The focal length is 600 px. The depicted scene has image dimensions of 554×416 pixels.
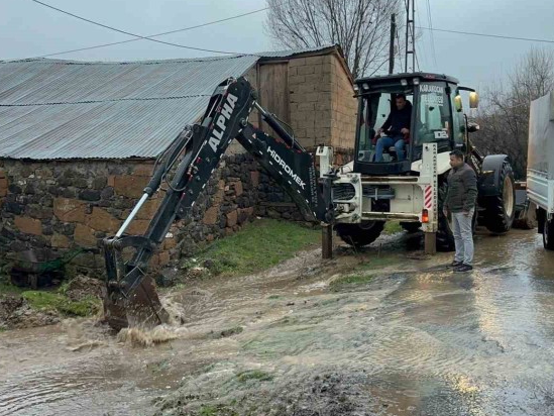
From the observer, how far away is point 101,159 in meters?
11.5

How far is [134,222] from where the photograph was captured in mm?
11031

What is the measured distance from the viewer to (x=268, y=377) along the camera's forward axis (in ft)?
16.7

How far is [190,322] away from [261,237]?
5750 mm

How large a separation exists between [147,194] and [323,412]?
3460mm

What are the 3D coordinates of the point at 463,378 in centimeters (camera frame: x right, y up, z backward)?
(151, -137, -479)

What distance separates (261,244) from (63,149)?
4445 mm

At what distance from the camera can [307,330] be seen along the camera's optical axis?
6.52m

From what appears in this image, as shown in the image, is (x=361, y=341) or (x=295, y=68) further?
(x=295, y=68)

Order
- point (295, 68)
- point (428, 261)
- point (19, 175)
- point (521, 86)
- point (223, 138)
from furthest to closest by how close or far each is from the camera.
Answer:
point (521, 86) > point (295, 68) > point (19, 175) > point (428, 261) > point (223, 138)

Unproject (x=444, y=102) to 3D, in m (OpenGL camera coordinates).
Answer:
(3.07, 1.93, -10.86)

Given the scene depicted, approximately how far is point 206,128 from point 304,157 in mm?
2195

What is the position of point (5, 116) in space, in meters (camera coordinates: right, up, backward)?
(-6.61, 2.23, -15.11)

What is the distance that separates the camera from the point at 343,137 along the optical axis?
15971 millimetres

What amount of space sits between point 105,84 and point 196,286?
26.0ft

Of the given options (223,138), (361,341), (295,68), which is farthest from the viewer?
(295,68)

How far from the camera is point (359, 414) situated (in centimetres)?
421

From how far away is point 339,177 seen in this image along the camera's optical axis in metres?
10.5

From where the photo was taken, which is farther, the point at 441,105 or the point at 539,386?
the point at 441,105

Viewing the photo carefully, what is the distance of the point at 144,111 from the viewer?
44.7ft

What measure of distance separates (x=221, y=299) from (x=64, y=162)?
488 centimetres

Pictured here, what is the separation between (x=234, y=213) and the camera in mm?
13608

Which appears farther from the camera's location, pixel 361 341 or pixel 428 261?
pixel 428 261
